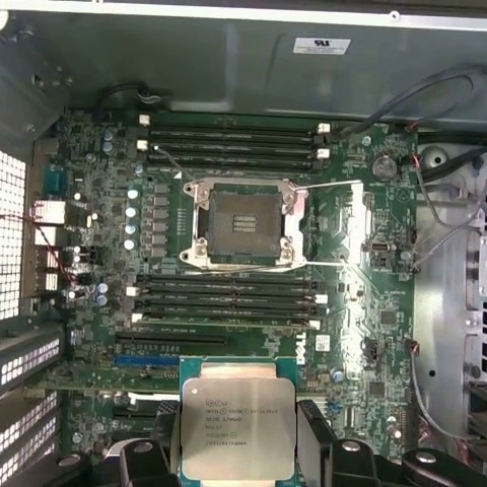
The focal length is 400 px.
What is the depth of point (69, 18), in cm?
19.5
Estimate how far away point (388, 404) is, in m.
0.329
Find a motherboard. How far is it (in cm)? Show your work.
Pixel: (233, 235)
Edges: (37, 283), (413, 284)
Size in pixels = √((413 − 37)² + (284 − 283)²) = 376 px
Real size ≈ 30.5 cm
Depth = focal length × real size / size in pixels = 400 × 30.5 / 376 = 32.4 cm
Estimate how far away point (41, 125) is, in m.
0.273
